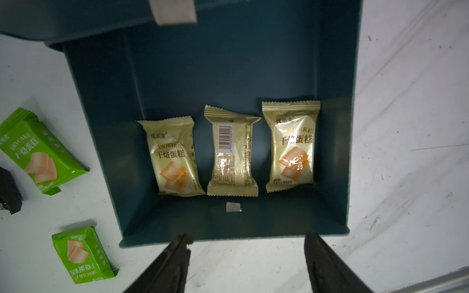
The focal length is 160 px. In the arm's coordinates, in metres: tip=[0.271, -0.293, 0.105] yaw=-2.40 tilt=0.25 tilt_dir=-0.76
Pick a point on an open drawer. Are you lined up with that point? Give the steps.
Open drawer: at (332, 101)
Going straight down, the gripper lands at: (241, 181)
Offset right in the image ≈ 0.074 m
Offset up in the image ≈ 0.073 m
Image right, in the arm's axes = (cos(yaw), sin(yaw)) = (cos(-2.40), sin(-2.40)) = (-0.737, -0.675)
Image up, in the arm's axes = (-sin(yaw), cos(yaw)) = (0.675, -0.737)
Move = offset right · image right + offset up · image up = 0.074 · (-0.737, -0.675) + 0.073 · (0.675, -0.737) = (-0.005, -0.104) m
Target = tip + move = (0.271, -0.293) + (-0.005, -0.104) = (0.266, -0.397) m
Length of the move = √((-0.005)² + (-0.104)²) = 0.104 m
Lined up (within 0.02 m)? 0.104 ≥ 0.02, so no
